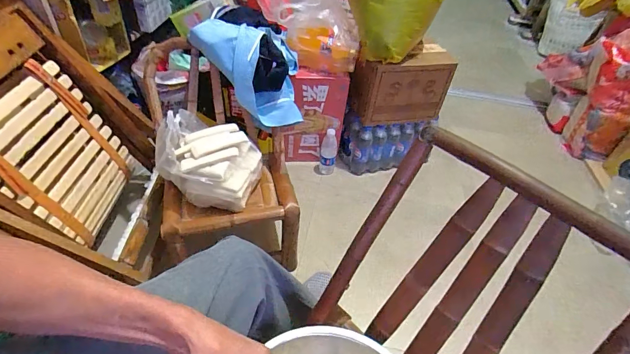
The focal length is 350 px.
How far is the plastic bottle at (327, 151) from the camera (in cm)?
143.8
